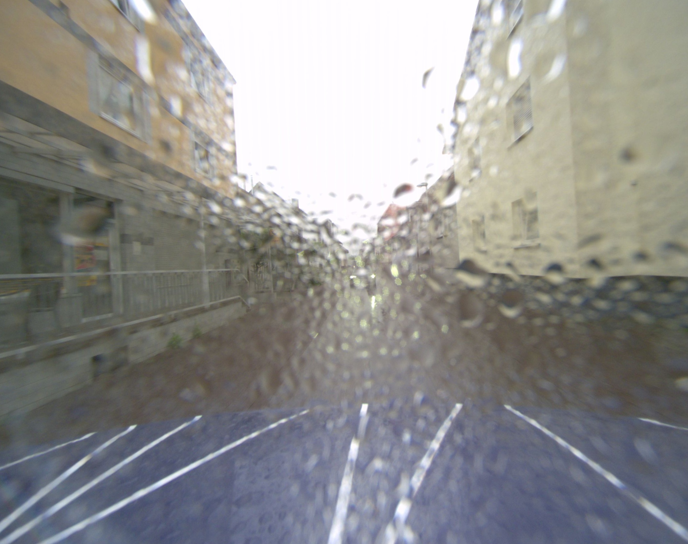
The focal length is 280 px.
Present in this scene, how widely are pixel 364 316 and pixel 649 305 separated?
6.59m

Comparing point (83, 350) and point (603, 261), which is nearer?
point (83, 350)

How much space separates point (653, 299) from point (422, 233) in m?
16.3

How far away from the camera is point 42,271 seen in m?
5.30

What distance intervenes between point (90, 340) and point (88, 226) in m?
2.41

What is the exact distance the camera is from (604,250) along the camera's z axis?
16.0 feet

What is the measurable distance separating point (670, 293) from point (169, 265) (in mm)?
11117

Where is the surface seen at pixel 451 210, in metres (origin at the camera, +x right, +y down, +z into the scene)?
(5.76, -3.24, 14.27)

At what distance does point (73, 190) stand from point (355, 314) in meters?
7.00

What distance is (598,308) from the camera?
5.05m

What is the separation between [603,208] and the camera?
4878mm

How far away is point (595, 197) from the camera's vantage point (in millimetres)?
4893

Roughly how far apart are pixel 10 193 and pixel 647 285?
11404 millimetres

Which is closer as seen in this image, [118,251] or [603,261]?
[603,261]

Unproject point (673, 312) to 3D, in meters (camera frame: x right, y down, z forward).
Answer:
(5.81, 0.71, 4.44)

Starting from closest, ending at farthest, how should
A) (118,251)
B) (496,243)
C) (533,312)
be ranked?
1. (118,251)
2. (533,312)
3. (496,243)

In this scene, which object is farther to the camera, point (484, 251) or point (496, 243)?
point (484, 251)

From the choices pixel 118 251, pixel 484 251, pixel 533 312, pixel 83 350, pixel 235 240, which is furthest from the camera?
pixel 235 240

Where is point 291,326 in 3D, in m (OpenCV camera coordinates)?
(-1.38, 1.46, 7.72)

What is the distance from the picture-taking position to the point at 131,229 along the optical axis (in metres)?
6.72

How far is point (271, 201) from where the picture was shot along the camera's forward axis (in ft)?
115

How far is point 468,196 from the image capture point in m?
10.5

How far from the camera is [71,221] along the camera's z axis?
557 cm
